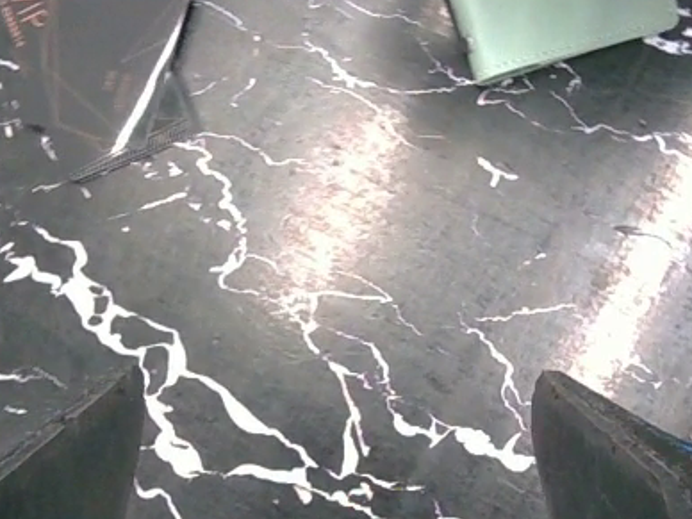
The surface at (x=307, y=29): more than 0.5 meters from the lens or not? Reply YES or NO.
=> NO
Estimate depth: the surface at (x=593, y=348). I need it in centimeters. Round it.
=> The camera is 28 centimeters from the surface at (x=593, y=348).
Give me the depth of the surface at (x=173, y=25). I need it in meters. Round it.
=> It's roughly 0.30 meters from the lens.
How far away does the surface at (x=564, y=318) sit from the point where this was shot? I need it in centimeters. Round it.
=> The surface at (x=564, y=318) sits about 29 centimeters away.
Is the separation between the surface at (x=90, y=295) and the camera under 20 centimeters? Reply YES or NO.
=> NO
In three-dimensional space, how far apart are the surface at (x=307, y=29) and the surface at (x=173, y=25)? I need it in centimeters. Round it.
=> They're about 5 centimeters apart.
